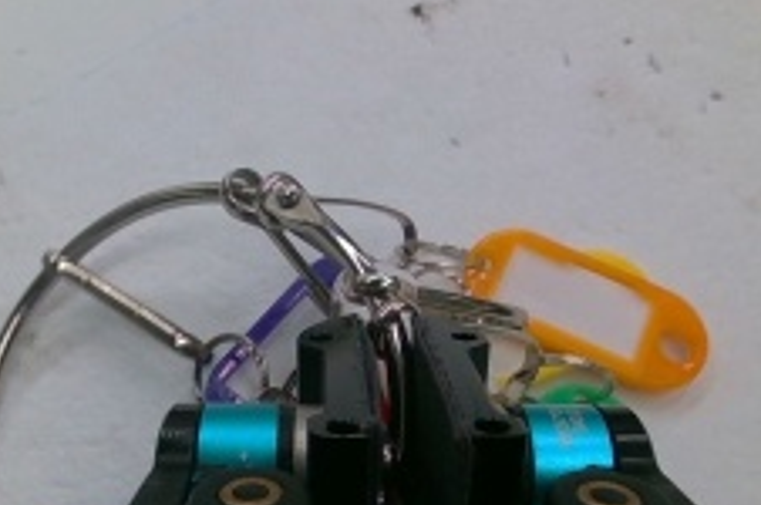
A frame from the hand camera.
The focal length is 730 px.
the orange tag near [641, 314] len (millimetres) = 50
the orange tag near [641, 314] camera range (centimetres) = 15
